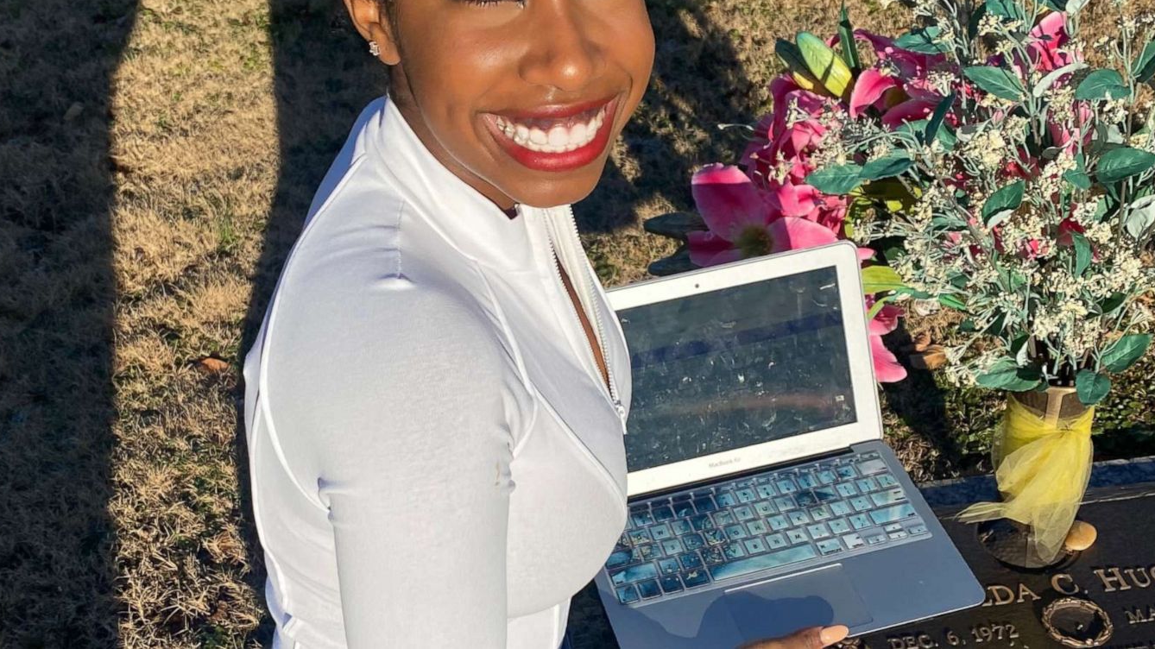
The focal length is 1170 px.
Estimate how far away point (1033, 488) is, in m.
2.38
